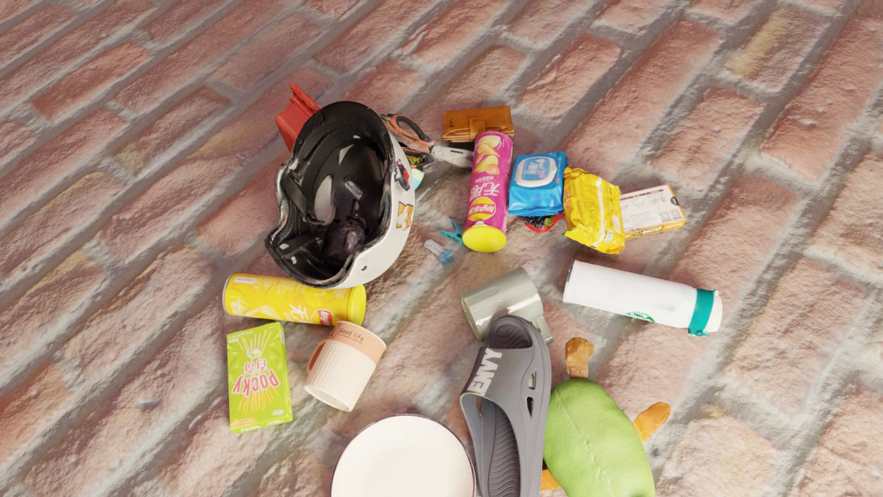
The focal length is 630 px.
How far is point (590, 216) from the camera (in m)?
0.976
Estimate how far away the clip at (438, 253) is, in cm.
105.0
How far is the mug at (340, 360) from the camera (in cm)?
92.9
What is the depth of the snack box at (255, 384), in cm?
95.3
